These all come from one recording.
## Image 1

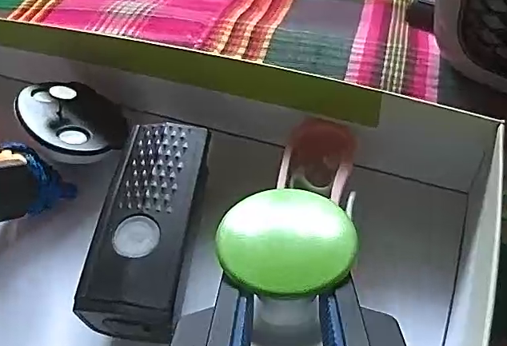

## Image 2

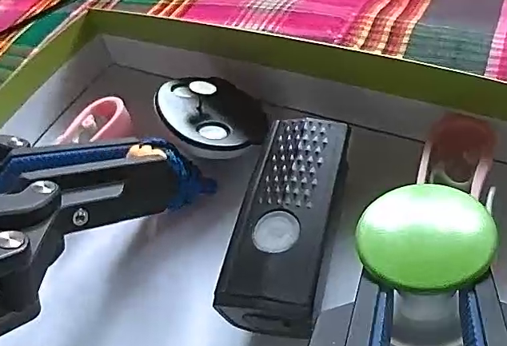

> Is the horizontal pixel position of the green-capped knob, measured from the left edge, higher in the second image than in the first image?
Yes
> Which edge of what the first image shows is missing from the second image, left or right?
Right
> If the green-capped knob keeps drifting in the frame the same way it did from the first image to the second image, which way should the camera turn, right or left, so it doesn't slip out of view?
Right
